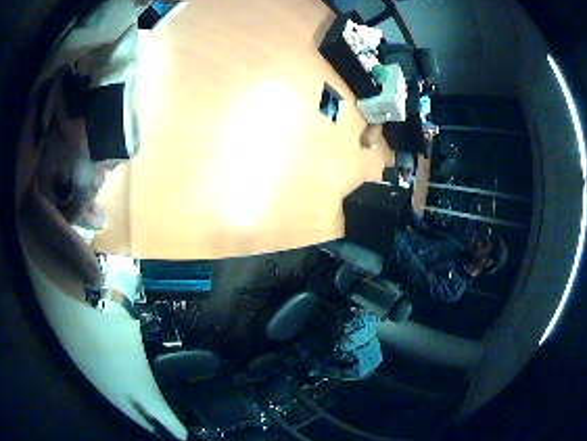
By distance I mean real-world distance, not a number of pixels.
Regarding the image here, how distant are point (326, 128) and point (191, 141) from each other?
1.711 feet

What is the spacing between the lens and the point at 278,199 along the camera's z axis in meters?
0.538

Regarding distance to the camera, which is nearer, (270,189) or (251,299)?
(270,189)

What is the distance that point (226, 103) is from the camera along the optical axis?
0.328m

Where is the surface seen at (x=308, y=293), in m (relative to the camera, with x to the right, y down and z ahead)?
(0.111, 0.588, 1.219)

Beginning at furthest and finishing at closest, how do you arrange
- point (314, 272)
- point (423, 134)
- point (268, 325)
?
point (314, 272)
point (268, 325)
point (423, 134)

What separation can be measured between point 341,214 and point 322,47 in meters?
0.810

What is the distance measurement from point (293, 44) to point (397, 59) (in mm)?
1299

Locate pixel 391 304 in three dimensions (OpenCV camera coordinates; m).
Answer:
(1.518, 1.408, 2.125)

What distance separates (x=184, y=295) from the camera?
0.468 metres

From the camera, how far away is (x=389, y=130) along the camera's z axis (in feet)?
2.703

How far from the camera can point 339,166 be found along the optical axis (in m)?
0.692

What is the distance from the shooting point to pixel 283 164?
50.3cm

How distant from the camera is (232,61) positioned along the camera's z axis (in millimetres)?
280

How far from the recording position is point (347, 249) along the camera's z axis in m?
1.103

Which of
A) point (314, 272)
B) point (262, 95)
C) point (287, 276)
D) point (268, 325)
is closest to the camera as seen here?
point (262, 95)

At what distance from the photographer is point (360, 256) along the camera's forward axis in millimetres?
1028

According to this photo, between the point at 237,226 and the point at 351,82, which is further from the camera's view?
the point at 351,82

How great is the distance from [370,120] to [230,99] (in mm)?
779

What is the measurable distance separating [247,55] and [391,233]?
2.947 ft

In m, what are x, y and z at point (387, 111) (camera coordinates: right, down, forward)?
(0.489, -0.533, 0.589)

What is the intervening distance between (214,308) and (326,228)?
4.530 ft

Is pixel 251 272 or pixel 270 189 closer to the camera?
pixel 270 189
